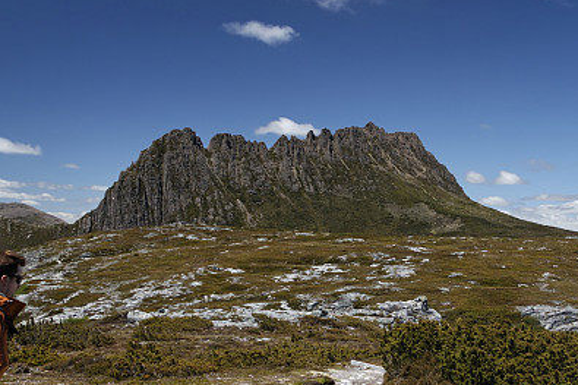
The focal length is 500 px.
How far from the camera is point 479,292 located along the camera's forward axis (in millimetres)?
53784

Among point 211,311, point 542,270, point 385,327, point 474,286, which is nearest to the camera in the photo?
point 385,327

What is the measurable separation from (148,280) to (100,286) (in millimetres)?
5928

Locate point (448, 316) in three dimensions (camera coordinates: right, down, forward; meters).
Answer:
(14.48, 11.39, 42.62)

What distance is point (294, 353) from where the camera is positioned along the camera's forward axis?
88.7 ft

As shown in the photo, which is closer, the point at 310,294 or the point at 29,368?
the point at 29,368

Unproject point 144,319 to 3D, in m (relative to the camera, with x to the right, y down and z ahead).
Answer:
(-11.62, 10.82, 42.38)

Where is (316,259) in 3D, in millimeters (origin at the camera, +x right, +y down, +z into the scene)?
(4771, 11179, 79032)

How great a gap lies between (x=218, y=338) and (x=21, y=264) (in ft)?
87.0

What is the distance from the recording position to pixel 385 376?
21575 millimetres

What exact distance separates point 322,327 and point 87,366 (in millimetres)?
18502

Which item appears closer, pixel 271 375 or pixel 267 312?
pixel 271 375

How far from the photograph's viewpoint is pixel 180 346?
29.5 meters

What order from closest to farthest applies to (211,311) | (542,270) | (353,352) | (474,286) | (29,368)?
(29,368) → (353,352) → (211,311) → (474,286) → (542,270)

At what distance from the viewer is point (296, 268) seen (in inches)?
2841

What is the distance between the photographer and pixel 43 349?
26.2m

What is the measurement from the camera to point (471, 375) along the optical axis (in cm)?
1949

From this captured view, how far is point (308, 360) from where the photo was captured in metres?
26.3

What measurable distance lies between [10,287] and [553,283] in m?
69.3

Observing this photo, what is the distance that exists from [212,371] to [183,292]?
3572 cm

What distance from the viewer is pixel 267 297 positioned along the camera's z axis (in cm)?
5216

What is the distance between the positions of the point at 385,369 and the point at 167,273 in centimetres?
5346
